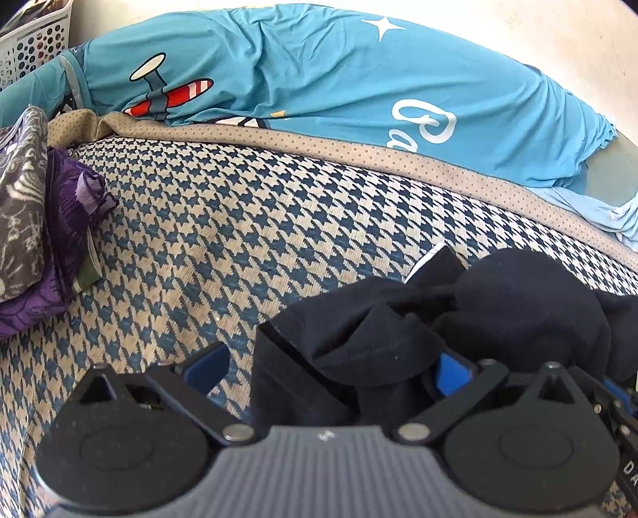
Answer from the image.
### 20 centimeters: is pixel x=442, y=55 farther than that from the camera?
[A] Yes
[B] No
A

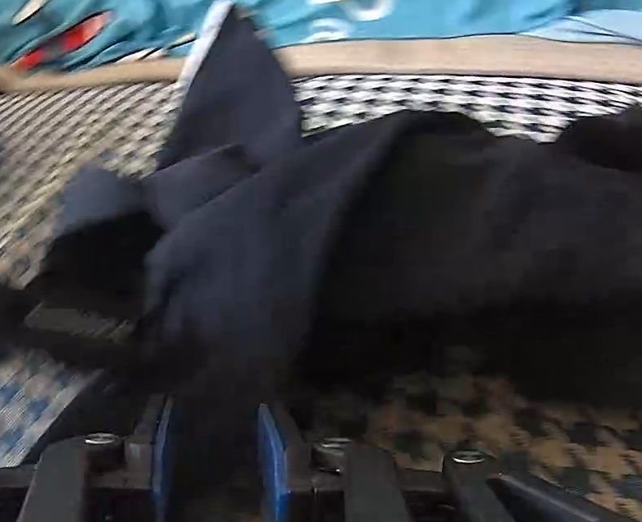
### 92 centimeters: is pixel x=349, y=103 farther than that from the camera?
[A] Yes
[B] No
B

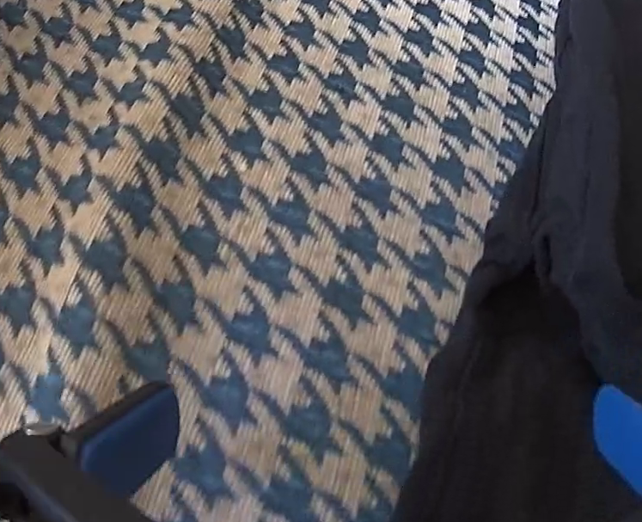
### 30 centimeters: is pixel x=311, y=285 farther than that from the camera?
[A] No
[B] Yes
A

